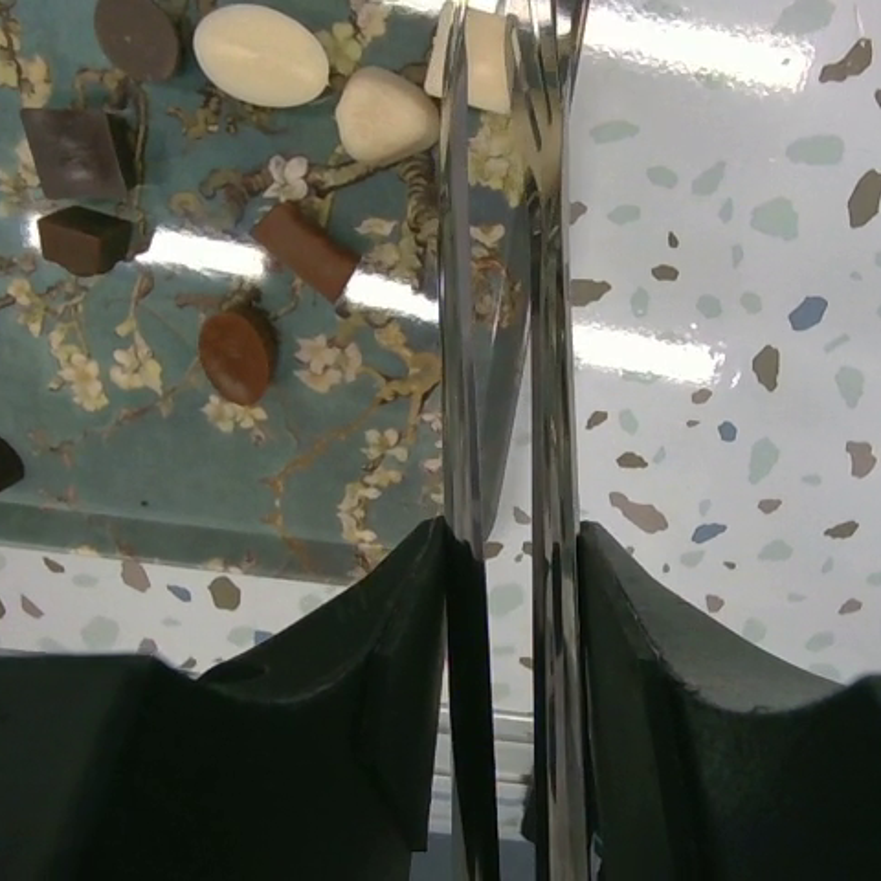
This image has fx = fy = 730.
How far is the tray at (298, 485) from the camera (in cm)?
28.1
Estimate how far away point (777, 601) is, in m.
0.34
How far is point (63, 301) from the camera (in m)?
0.27
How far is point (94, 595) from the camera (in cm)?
33.0
